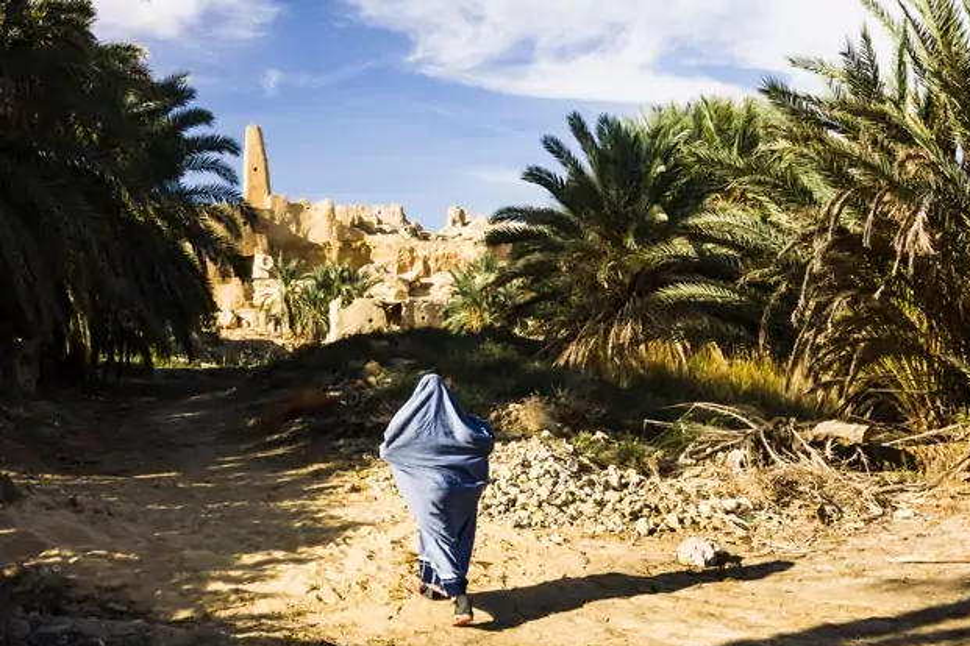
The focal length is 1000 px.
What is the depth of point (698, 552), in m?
7.277
